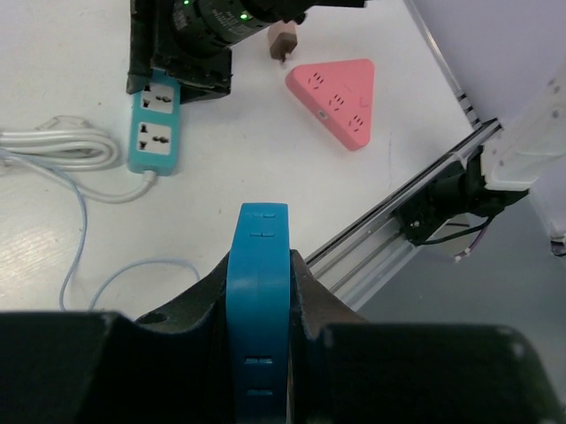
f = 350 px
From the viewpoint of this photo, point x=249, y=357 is 9.4 cm away.
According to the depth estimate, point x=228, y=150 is 44.3 cm from the camera.
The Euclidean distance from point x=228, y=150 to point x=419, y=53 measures 45.6 cm.
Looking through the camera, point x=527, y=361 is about 3.2 cm away.
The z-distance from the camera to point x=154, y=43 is 31.1 cm.
